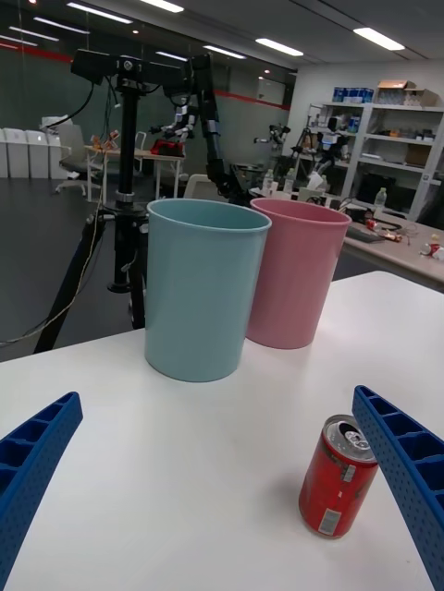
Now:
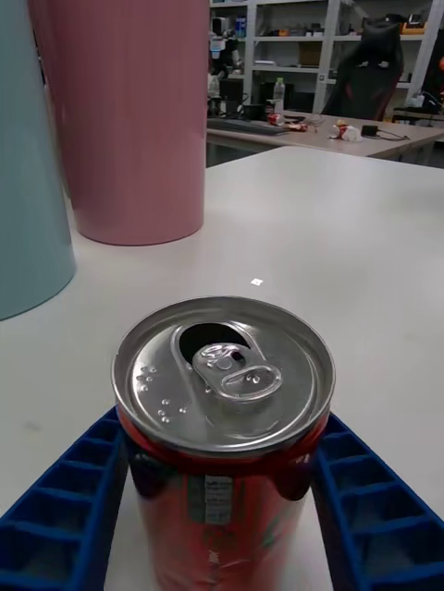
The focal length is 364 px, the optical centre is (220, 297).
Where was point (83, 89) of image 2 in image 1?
[272, 265]
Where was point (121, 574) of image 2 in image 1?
[285, 508]
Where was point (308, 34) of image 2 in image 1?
[418, 138]
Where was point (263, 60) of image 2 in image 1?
[370, 154]
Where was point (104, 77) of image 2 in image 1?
[285, 263]
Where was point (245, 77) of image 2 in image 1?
[350, 166]
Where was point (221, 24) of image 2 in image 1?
[336, 122]
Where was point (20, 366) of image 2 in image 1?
[225, 410]
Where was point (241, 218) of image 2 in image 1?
[340, 339]
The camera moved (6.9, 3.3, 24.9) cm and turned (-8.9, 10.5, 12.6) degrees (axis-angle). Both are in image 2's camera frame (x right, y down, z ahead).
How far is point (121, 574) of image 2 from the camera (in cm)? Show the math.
In image 1: (285, 508)
Lens distortion: too large to triangulate
Depth by eye ≈ 13.4 cm
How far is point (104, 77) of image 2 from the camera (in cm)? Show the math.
In image 1: (285, 263)
Lens distortion: small
Without the rotation = (285, 263) rotated by (8.9, -10.5, -12.6) degrees = (204, 199)
Shift in y = 199 - 77 = 122 px
Pixels from centre = 199 - 297 = -98 px
Depth = (focal length * move down - pixels from centre * move ahead) / shift = (364 * 3.3 - (-98) * 24.9) / 122 = (1201.2 - (-2440.2)) / 122 = 3641.4 / 122 = 29.8 cm
